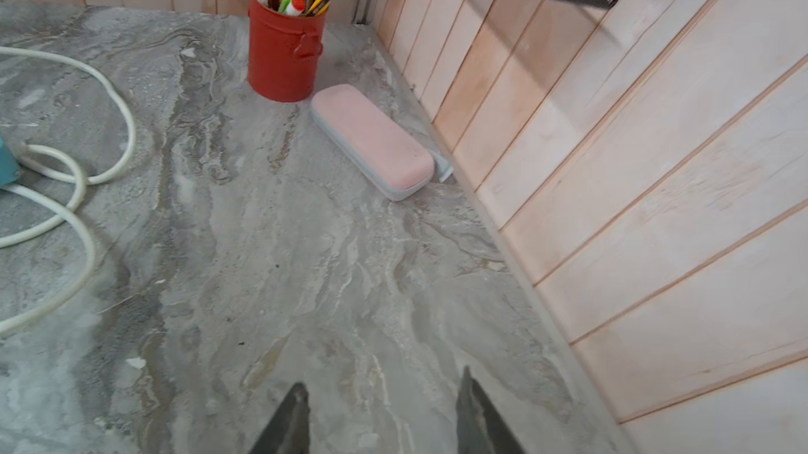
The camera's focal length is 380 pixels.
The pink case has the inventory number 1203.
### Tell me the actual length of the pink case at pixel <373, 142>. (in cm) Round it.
18 cm.

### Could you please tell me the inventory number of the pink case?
1203

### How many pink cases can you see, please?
There is one pink case.

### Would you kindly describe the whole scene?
A red container holding pens or similar items and a pink case sit on a grey, marbled surface beside a pale panelled wall. A white cable or hose curls across the left side, next to part of a blue object. Two dark gripper tips are visible at the bottom edge.

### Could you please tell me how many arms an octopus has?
An octopus has eight arms.

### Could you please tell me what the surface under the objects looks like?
Grey, marble-patterned surface

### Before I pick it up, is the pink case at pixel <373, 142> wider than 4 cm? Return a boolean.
True

